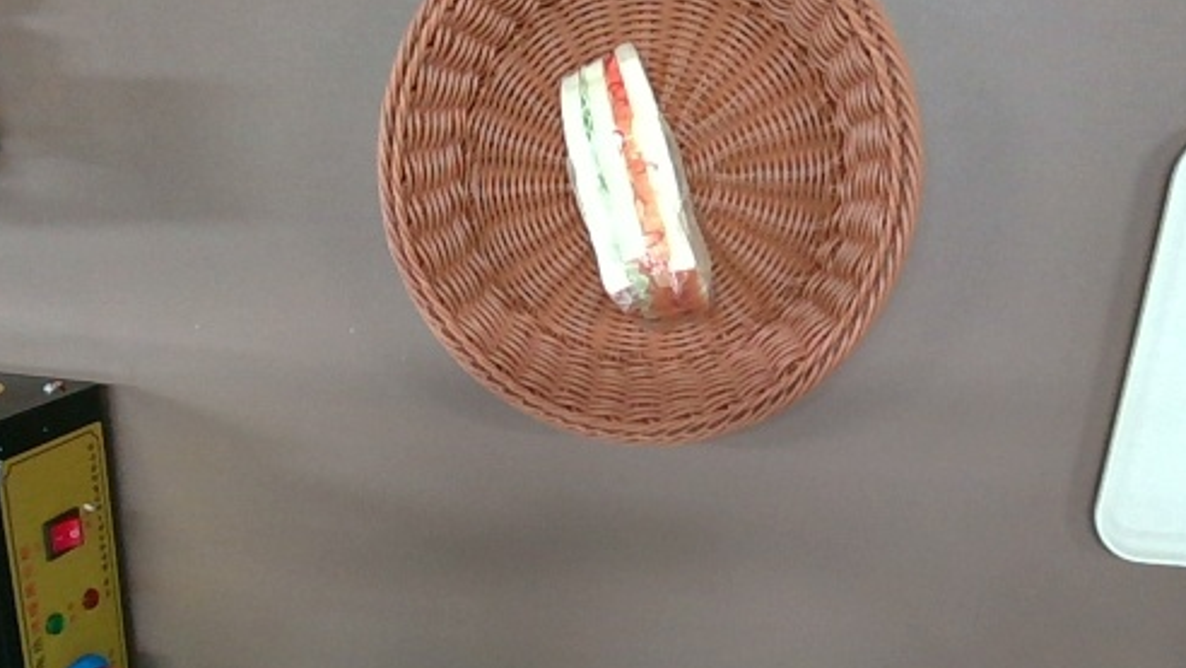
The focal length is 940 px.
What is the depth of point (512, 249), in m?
0.561
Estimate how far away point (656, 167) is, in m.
0.465
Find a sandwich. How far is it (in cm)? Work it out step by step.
Position in the image: (635, 186)
Opposite edges: (576, 202), (680, 171)
Size in pixels = sqrt((680 - 576)**2 + (202 - 171)**2) = 109 px
True size ~ 5.4 cm
Depth = focal length * true size / size in pixels = 940 * 5.4 / 109 = 46.6 cm
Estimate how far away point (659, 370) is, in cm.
57.2
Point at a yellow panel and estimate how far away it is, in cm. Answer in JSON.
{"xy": [49, 601], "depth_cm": 58.0}
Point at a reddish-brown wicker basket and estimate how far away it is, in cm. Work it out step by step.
Position in the image: (473, 191)
Opposite edges: (379, 159), (922, 159)
Size in pixels = 922 - 379 = 543 px
True size ~ 29.0 cm
Depth = focal length * true size / size in pixels = 940 * 29.0 / 543 = 50.2 cm
